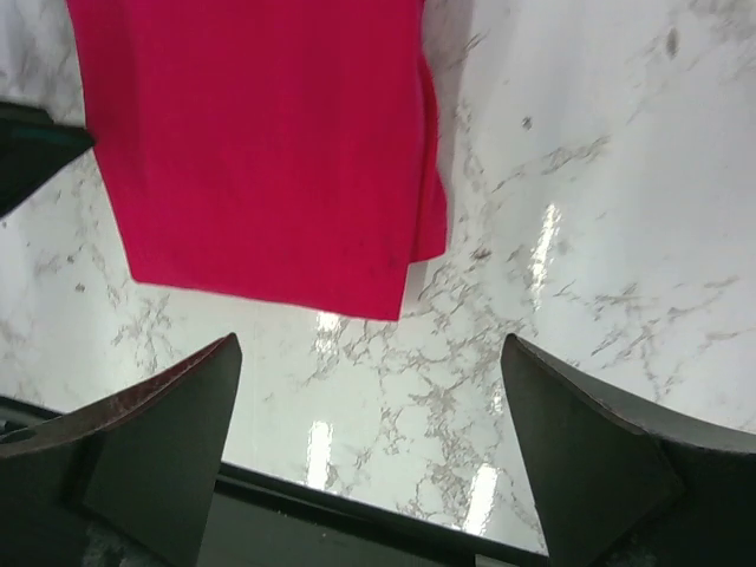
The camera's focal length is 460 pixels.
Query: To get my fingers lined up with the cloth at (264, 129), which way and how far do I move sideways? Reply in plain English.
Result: 6.6 centimeters left, roughly.
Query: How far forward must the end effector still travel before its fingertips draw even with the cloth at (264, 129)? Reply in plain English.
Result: Roughly 17.7 centimeters.
